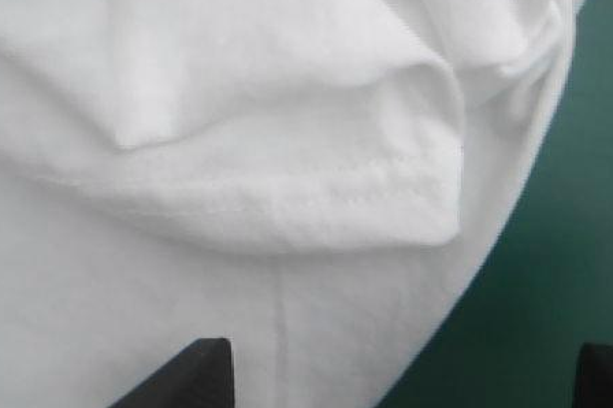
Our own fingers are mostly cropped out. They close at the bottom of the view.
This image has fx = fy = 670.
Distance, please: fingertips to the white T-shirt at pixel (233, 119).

6 centimeters

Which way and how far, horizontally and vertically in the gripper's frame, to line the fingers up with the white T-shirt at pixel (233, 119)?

left by 3 centimeters, up by 4 centimeters

